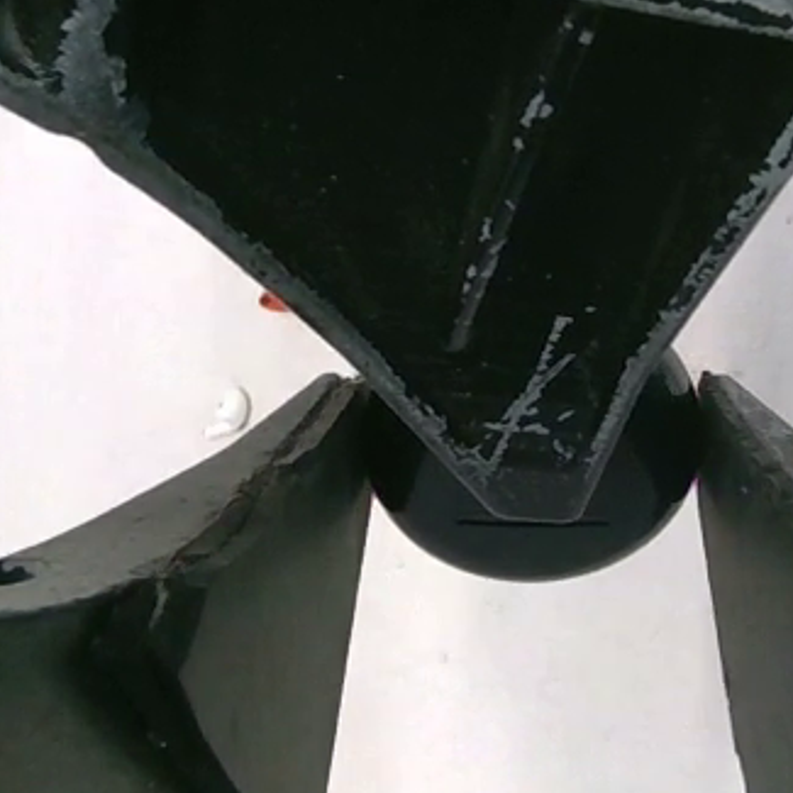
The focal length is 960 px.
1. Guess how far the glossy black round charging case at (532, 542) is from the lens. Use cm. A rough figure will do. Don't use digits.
fourteen centimetres
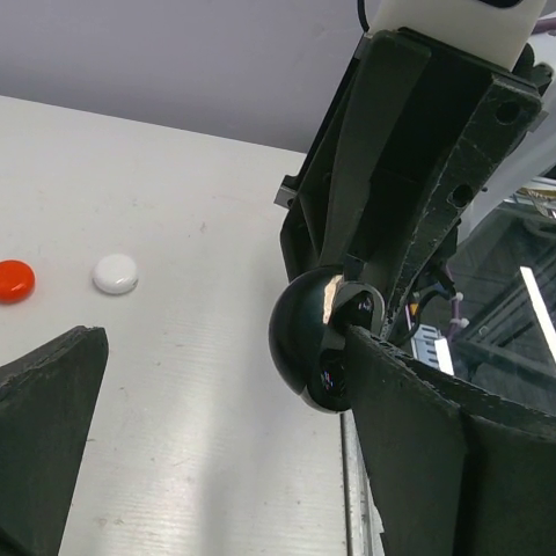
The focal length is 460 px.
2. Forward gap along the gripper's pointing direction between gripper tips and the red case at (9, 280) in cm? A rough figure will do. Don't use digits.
twenty-one centimetres
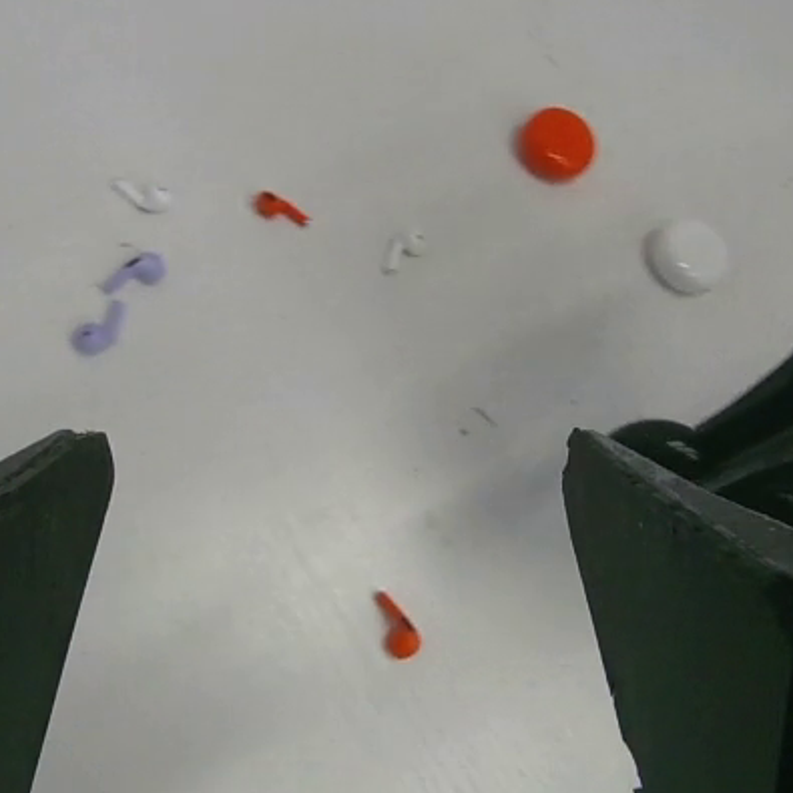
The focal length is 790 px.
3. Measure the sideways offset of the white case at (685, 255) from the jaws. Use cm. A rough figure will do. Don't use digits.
twenty-two centimetres right
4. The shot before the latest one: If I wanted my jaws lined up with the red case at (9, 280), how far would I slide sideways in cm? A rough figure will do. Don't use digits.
twenty-two centimetres left
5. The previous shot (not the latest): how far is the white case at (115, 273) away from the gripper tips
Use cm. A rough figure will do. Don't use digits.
thirty-six centimetres
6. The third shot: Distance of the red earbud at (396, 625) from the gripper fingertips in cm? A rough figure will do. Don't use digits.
twenty-six centimetres
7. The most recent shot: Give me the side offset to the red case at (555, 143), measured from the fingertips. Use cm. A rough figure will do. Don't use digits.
fourteen centimetres right
